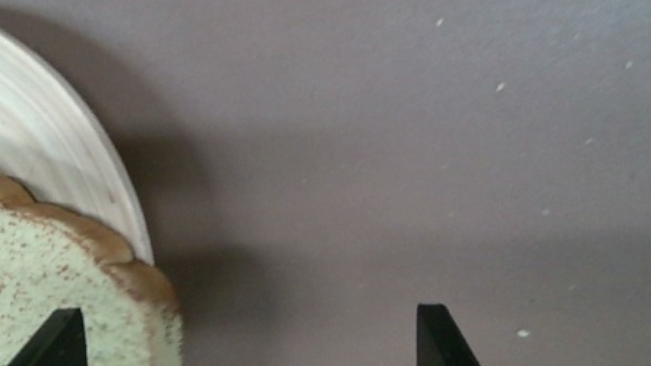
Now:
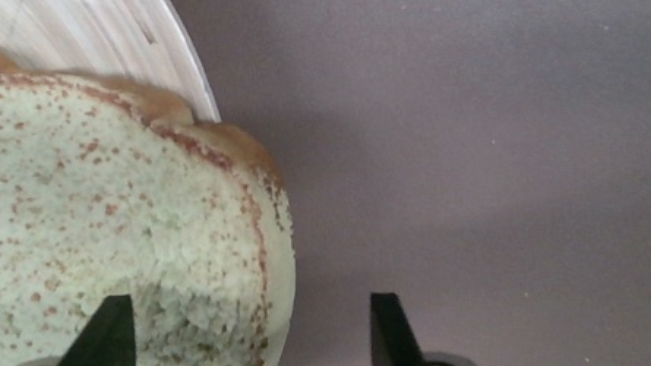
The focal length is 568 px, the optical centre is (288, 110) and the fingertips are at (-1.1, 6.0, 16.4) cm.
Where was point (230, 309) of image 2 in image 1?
out of view
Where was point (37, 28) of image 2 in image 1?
[46, 174]
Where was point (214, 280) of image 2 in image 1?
out of view
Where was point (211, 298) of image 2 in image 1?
out of view
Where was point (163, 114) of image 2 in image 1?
[109, 256]
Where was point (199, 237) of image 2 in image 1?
[118, 340]
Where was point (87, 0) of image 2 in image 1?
[77, 166]
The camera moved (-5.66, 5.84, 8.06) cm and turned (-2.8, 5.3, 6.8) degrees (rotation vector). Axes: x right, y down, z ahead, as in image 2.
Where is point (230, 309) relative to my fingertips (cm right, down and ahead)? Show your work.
Match in image 1: out of view, so can't triangulate
Depth by eye ≈ 15.1 cm
Right of the camera = (x − centre x) × depth / focal length = (230 − 288) × 15.1 / 568 = -1.5 cm
Down from the camera = (y − centre y) × depth / focal length = (309 − 110) × 15.1 / 568 = 5.3 cm
From the fingertips = (right, down, depth) − fingertips = (-1.5, 5.3, 15.1) − (-1.1, 6.0, 16.4) = (-0.4, -0.7, -1.3) cm
Would closing now pinch that exact spot? yes
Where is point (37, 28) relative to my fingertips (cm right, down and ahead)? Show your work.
Match in image 1: (46, 174)
Lens distortion: small
Without the rotation = (46, 174) rotated by (2.8, -5.3, -6.8) degrees = (-9, 181)
Parallax in y = 181 − 28 = 153 px
Pixels from centre = 181 − 110 = 71 px
Depth = (focal length × move down − pixels from centre × move ahead) / parallax = (568 × 5.84 − 71 × 8.06) / 153 = (3317.12 − 572.26) / 153 = 2744.86 / 153 = 17.9 cm
Right of the camera = (x − centre x) × depth / focal length = (37 − 288) × 17.9 / 568 = -7.9 cm
Down from the camera = (y − centre y) × depth / focal length = (28 − 110) × 17.9 / 568 = -2.6 cm
From the fingertips = (right, down, depth) − fingertips = (-7.9, -2.6, 17.9) − (-1.1, 6.0, 16.4) = (-6.8, -8.6, 1.5) cm
Would closing now pinch that exact spot? no
